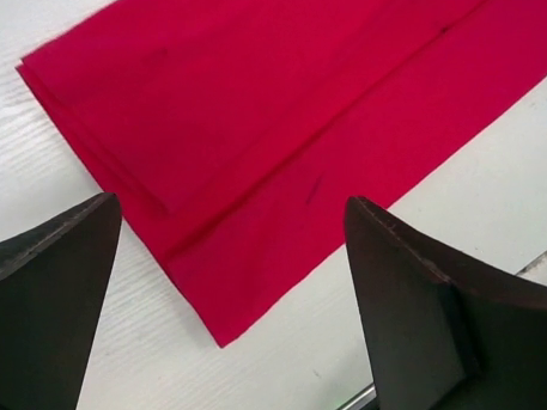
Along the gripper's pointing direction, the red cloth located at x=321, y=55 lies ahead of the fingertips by 7 in.
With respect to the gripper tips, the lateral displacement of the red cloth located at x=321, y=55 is 2 in to the right.
